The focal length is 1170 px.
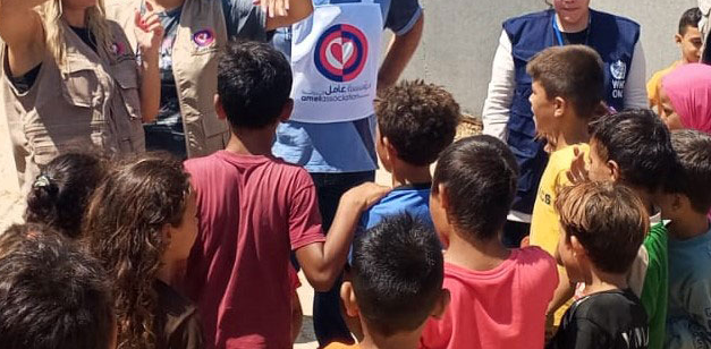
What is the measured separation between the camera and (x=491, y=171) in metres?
2.79

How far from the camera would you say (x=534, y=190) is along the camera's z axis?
4113 millimetres

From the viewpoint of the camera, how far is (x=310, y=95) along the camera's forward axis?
14.0 feet

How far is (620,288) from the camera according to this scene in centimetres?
285

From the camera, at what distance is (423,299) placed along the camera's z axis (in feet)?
8.14

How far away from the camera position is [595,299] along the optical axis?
9.21 feet

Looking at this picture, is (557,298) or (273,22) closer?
(557,298)

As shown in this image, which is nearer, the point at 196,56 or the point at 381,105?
the point at 381,105

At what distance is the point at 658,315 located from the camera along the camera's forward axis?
3.02 m

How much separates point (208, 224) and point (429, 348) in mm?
661

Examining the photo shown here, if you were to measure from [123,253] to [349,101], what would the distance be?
1.75m

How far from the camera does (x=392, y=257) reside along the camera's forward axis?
2457 mm

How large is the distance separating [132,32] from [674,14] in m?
4.46

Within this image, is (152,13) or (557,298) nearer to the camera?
(557,298)

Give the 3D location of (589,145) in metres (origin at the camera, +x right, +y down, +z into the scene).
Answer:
(0.69, -0.08, 3.40)

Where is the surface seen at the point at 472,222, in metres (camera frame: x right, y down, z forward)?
(0.28, 0.12, 2.79)

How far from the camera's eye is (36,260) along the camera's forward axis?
2190mm

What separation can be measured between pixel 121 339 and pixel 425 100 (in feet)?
3.34

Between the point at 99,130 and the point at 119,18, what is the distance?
0.55 m

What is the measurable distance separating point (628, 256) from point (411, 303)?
0.64 meters

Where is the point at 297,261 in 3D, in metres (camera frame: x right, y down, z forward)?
(-0.16, 0.24, 3.33)
